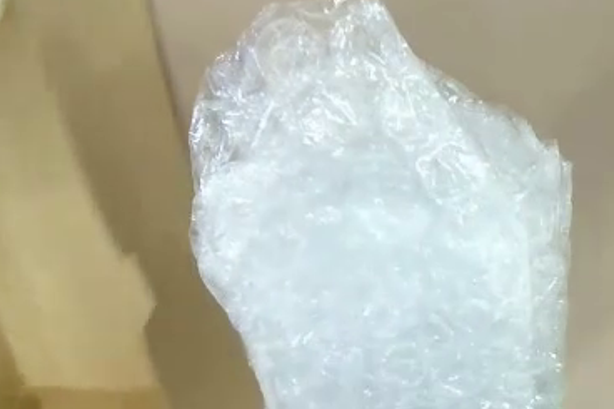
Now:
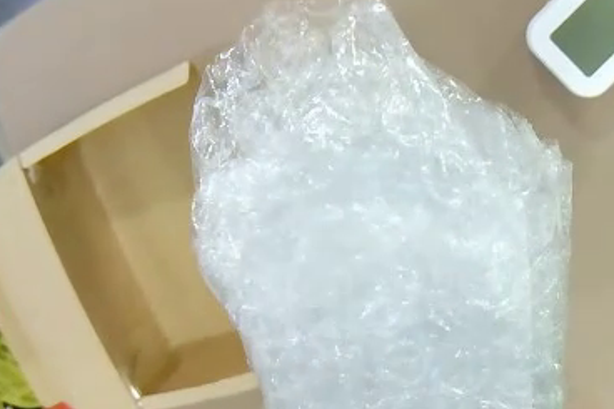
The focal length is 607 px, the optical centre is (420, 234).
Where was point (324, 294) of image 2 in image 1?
moved
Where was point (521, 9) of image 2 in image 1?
out of view
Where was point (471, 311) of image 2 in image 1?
moved
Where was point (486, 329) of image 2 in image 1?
moved
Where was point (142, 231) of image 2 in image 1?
out of view
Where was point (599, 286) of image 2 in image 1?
out of view
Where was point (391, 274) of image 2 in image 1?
moved
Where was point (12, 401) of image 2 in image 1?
out of view
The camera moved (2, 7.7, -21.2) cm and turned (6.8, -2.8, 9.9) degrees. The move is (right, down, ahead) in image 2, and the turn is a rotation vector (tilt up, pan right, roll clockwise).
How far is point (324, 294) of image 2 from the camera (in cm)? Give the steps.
In image 1: it moved, so can't triangulate
Estimated depth: about 9.3 cm
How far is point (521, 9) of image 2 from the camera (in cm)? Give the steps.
In image 1: out of view, so can't triangulate
Estimated depth: about 43.3 cm
